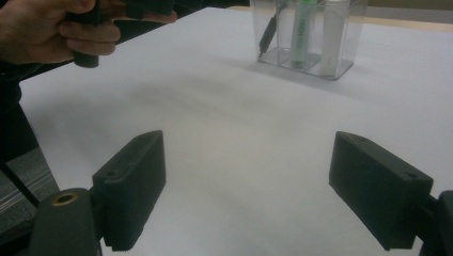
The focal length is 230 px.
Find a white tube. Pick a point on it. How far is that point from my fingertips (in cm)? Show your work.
Where the fingertips would meet: at (244, 141), depth ≈ 11.2 cm
White tube: at (330, 47), depth ≈ 26.7 cm
Forward = object depth - fingertip depth = 26.7 - 11.2 = 15.5 cm
Right of the fingertips ≈ 11.2 cm
Down from the fingertips ≈ -10.0 cm
Total distance = √(forward² + right² + down²) = √(15.5² + 11.2² + (-10.0)²) = 21.6 cm
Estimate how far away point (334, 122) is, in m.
0.234
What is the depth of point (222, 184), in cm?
19.9
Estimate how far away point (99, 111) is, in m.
0.319
